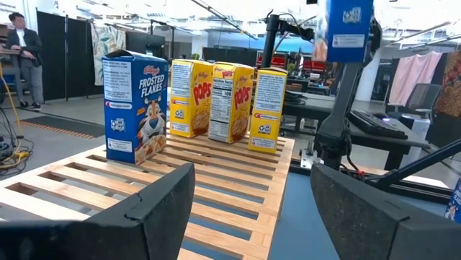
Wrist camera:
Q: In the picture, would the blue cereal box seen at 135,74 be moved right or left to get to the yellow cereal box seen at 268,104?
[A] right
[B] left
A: [A] right
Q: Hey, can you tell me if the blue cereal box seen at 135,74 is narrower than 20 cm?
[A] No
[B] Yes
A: [B] Yes
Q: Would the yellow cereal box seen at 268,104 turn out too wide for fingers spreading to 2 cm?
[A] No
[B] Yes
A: [B] Yes
